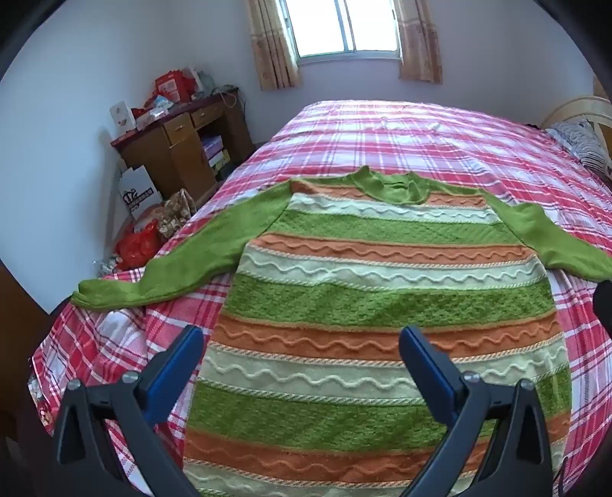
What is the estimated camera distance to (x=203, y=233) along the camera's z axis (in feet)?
1.136

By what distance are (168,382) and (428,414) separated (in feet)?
0.621

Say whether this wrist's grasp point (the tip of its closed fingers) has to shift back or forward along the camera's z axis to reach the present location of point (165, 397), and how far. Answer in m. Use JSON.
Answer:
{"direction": "back", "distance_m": 0.062}

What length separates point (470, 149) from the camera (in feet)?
1.511

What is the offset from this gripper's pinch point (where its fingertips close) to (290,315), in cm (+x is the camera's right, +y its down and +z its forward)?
(-0.8, 2.0, 9.8)

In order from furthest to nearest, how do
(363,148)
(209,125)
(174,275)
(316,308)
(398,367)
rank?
1. (209,125)
2. (363,148)
3. (174,275)
4. (316,308)
5. (398,367)

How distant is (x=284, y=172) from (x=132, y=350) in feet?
1.351

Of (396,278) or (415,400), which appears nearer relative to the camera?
(415,400)

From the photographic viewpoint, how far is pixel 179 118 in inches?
47.88

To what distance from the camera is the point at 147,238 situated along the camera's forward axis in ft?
4.191

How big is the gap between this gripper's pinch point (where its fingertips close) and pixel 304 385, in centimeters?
9.0

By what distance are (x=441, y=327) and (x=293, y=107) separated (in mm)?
2260

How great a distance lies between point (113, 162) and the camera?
123.3 cm

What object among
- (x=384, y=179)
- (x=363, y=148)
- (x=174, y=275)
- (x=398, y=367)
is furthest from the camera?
(x=363, y=148)

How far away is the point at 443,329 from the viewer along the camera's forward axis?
7.25 inches

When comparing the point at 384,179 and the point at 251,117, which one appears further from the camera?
the point at 251,117

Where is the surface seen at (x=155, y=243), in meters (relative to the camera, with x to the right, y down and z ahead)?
(-0.925, -0.108, 1.313)

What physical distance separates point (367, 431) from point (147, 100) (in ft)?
7.799

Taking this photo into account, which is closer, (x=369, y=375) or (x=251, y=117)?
(x=369, y=375)

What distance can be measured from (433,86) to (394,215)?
2074mm

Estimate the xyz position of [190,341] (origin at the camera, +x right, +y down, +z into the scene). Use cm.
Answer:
(-5.0, 3.7, 9.5)

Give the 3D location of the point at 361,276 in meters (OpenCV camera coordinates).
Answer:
(0.067, 0.017, 0.246)

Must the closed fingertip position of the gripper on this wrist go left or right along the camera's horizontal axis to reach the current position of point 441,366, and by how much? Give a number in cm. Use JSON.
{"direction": "right", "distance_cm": 5.5}

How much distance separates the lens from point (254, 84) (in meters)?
1.735

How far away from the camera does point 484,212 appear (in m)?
0.287

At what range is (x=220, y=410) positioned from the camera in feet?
0.583

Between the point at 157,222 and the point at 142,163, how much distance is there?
0.502 meters
